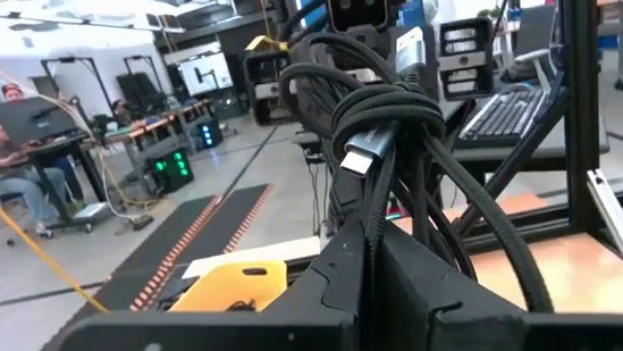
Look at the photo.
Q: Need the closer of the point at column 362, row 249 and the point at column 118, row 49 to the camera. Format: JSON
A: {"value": "point at column 362, row 249"}
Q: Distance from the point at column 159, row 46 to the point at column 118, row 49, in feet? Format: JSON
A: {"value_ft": 1.8}
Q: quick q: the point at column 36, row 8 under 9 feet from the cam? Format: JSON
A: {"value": false}
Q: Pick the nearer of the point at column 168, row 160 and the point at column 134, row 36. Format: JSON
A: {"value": "point at column 168, row 160"}
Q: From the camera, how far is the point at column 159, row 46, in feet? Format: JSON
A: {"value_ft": 17.8}
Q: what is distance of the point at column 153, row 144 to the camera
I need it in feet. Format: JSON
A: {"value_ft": 15.8}
